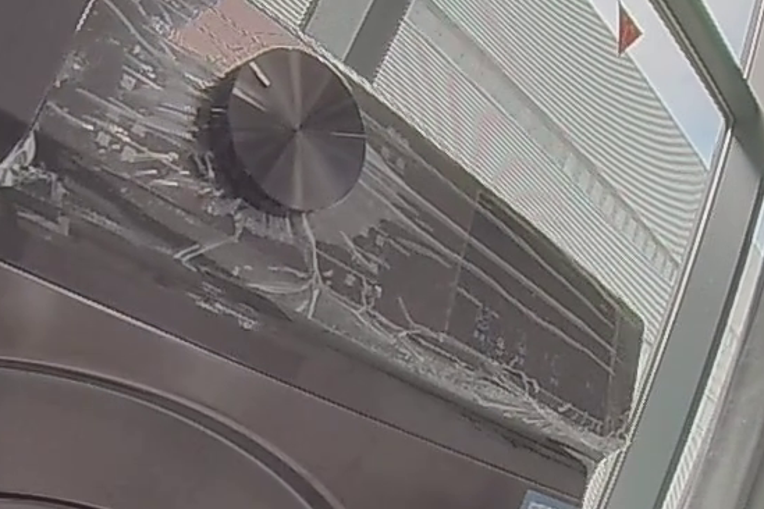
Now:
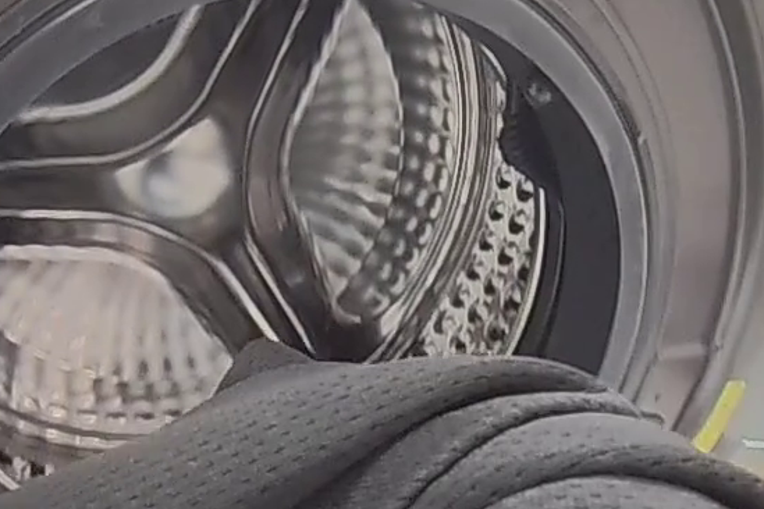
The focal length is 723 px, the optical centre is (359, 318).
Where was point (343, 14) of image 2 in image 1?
hidden
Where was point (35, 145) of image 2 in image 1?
out of view
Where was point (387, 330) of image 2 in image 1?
out of view
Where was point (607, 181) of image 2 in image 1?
out of view
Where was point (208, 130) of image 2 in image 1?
out of view
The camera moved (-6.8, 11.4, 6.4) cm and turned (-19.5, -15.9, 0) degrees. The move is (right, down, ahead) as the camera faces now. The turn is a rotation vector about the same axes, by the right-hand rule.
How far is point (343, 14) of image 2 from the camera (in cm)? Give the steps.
Same point in image 1: hidden, so can't triangulate
Estimated depth ≈ 50.5 cm
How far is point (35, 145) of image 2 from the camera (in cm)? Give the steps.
Same point in image 1: out of view, so can't triangulate
Estimated depth ≈ 45.8 cm
